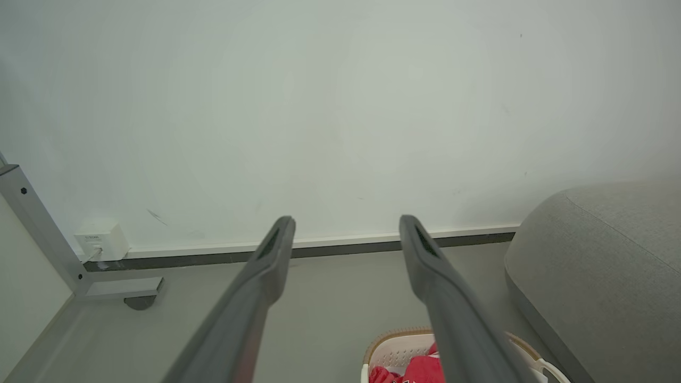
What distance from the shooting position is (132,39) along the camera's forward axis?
477mm

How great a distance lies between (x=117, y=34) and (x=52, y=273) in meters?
0.507

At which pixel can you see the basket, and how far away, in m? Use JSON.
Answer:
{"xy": [396, 349], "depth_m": 0.458}

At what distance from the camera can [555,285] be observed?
1.602ft

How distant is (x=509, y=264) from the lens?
2.027 ft

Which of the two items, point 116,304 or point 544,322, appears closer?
point 544,322

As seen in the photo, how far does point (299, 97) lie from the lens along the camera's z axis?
1.877ft

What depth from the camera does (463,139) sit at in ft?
2.216

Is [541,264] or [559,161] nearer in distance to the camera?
[541,264]

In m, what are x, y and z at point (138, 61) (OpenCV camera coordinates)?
(-0.401, -0.277, 0.497)

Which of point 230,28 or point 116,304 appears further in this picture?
point 116,304

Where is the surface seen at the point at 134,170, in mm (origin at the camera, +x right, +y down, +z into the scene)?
(-490, -75, 602)

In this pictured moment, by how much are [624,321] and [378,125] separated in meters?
0.563

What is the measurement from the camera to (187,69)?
1.692 ft

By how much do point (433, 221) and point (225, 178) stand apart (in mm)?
606

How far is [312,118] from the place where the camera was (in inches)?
23.56

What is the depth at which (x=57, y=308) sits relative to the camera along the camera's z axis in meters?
0.518

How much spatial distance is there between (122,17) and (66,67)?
0.525 ft
